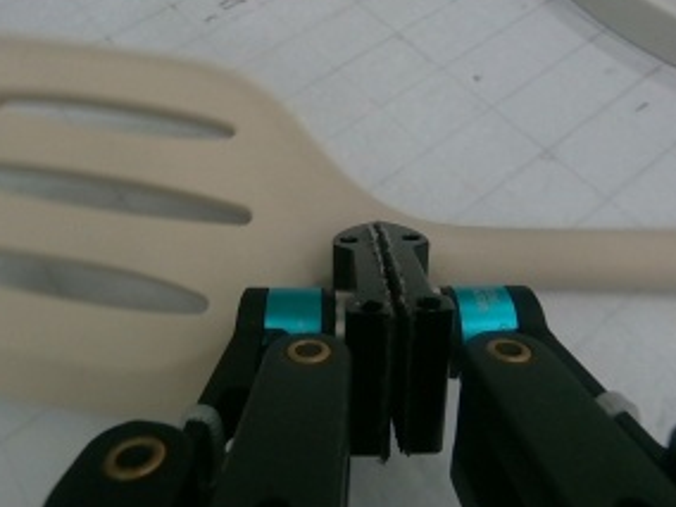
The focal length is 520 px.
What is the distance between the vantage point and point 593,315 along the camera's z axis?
114 mm

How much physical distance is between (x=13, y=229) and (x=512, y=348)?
0.100 m

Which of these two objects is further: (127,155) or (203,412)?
(127,155)

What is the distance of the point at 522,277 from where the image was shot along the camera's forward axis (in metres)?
0.107

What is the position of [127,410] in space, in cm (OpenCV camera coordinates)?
(-3.8, 2.8, 9.2)

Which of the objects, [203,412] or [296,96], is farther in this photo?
[296,96]

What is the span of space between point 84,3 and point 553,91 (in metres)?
0.152

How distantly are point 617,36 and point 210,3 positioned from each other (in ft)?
0.416

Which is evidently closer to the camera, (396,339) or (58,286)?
(396,339)

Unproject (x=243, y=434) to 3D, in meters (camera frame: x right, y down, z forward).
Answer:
(-0.010, 0.019, 0.055)

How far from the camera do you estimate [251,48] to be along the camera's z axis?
0.513ft

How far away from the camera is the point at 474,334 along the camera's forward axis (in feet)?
0.258

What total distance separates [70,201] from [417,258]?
0.091 meters

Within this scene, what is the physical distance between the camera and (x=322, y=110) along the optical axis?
0.144 m

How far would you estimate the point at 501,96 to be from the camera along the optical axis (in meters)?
0.145

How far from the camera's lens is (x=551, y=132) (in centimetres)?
13.9

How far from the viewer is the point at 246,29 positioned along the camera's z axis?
161 millimetres

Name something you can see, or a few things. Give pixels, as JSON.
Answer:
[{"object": "cream slotted spatula", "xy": [58, 203]}]
